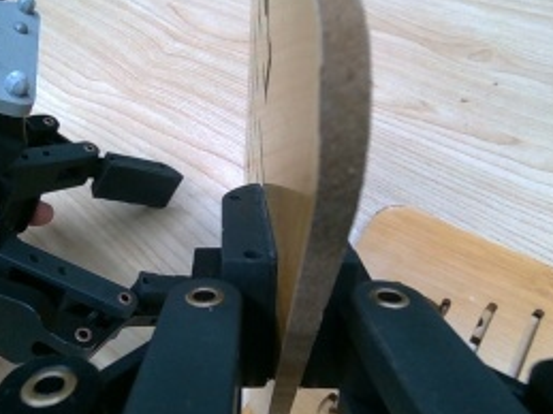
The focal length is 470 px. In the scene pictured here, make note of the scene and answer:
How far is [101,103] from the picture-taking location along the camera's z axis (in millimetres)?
298

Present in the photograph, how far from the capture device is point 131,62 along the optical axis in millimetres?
322

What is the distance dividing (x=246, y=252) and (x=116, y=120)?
0.757 feet

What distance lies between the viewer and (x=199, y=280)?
0.078 metres

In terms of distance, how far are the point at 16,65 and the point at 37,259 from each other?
64 millimetres

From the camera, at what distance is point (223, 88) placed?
0.296 metres

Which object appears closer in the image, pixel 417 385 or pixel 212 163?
pixel 417 385

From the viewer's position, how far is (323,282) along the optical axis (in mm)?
62

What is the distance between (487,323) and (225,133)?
0.165 metres

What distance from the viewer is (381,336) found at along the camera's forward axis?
0.068 meters

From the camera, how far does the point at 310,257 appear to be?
59 mm

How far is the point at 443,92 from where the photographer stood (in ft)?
0.905

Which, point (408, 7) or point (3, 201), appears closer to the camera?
point (3, 201)

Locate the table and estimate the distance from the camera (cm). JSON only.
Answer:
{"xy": [528, 82], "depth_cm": 27.5}

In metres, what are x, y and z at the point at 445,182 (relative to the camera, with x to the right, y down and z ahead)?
(0.082, -0.012, 0.237)

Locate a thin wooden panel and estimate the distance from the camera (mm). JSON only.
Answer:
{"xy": [314, 114], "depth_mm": 50}

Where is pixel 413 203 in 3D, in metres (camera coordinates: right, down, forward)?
(0.065, -0.002, 0.230)

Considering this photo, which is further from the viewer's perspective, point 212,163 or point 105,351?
point 212,163

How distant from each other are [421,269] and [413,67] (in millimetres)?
147
